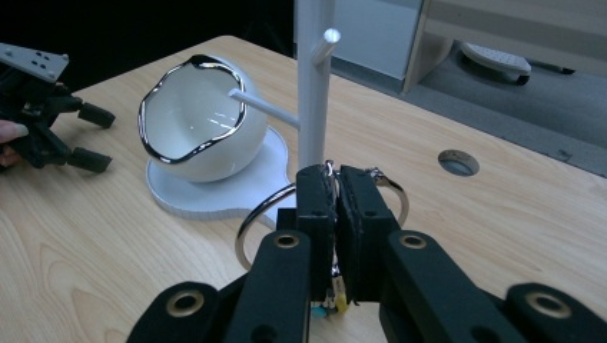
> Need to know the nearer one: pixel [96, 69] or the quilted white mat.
not in frame
> What's the distance to pixel [106, 169] from the camera position in cm?
38.3
